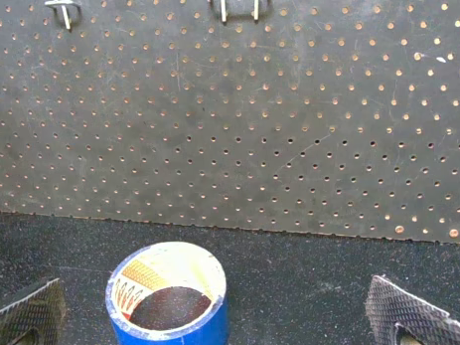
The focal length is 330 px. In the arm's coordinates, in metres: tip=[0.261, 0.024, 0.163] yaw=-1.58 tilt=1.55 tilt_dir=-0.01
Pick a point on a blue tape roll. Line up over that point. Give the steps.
Blue tape roll: at (195, 341)
Going straight down, the gripper lands: below the image
Error right in the image: about -0.020 m
Error up in the image: about 0.058 m
Image right, in the arm's axes = (cos(yaw), sin(yaw)) = (cos(-1.58), sin(-1.58)) = (-0.009, -1.000)
Image up, in the arm's axes = (-sin(yaw), cos(yaw)) = (1.000, -0.009)
Move = error right * image right + error up * image up = -0.020 * (-0.009, -1.000) + 0.058 * (1.000, -0.009) = (0.058, 0.019) m
Target = tip + move = (0.261, 0.024) + (0.058, 0.019) = (0.319, 0.043) m
Length of the move = sqrt(0.058^2 + 0.019^2) = 0.061 m
Lined up before the move (within 0.02 m)? 0.061 >= 0.02, so no
